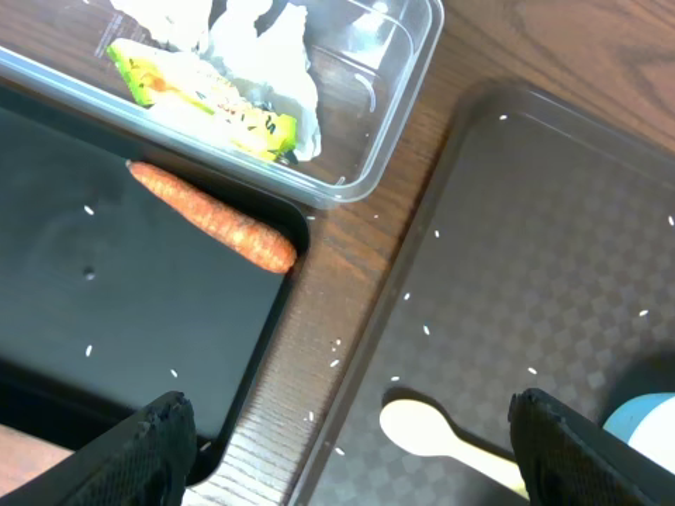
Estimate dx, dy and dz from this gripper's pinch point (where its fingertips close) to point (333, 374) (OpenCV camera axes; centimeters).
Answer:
(-0.4, 5.2, 22.9)

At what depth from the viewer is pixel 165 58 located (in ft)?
0.906

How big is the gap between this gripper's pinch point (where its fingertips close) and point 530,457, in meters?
0.038

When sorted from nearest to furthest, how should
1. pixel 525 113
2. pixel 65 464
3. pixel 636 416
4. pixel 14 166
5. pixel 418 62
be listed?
pixel 65 464
pixel 418 62
pixel 636 416
pixel 14 166
pixel 525 113

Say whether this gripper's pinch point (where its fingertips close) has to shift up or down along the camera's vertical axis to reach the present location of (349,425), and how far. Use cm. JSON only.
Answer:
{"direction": "down", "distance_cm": 8.7}

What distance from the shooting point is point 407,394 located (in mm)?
324

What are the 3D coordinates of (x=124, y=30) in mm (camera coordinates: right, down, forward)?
(-154, -162, 333)

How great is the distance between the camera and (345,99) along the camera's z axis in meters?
0.341

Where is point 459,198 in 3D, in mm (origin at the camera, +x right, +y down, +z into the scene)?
(91, -41, 340)

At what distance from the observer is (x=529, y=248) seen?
340 mm

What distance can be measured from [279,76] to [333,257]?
0.131 metres

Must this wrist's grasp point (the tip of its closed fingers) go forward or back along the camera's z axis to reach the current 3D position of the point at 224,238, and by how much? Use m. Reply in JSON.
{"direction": "forward", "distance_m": 0.211}

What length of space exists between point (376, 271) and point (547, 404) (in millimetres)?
250

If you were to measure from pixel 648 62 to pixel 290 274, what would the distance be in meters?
0.338

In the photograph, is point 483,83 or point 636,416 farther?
point 483,83

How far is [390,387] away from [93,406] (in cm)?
20.2

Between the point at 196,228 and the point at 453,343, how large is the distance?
0.202 m

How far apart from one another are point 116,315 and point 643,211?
0.400 metres

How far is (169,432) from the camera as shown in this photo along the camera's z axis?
87 mm

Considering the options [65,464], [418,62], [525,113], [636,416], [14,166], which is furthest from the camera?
[525,113]

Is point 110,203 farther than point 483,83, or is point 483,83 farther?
point 483,83

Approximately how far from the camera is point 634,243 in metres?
0.346

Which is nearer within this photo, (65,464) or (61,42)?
(65,464)

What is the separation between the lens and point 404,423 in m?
0.313

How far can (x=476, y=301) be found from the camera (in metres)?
0.333

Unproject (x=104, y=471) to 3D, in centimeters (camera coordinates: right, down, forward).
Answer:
(-3.3, 3.1, 6.6)

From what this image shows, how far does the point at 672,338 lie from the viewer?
0.341m
